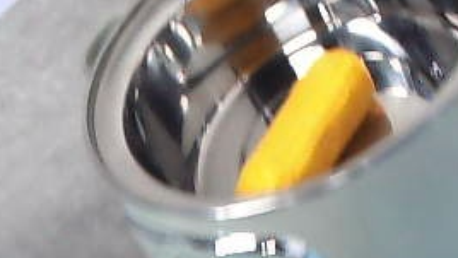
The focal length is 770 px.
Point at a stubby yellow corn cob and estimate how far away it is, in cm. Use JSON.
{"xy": [323, 108], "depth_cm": 42.0}
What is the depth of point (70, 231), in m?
0.58
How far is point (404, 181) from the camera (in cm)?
32.9
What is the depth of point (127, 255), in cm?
53.8
